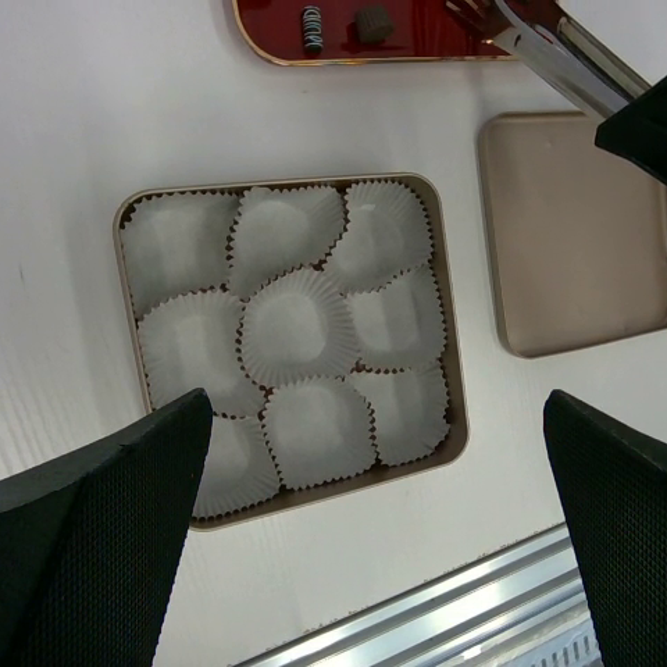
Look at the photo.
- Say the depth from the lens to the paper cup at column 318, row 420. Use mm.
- I'd say 338 mm.
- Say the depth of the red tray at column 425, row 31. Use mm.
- I'd say 378 mm.
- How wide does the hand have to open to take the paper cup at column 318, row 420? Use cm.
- The paper cup at column 318, row 420: about 6 cm.
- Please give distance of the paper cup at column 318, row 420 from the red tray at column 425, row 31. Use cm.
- Somewhere around 28 cm.
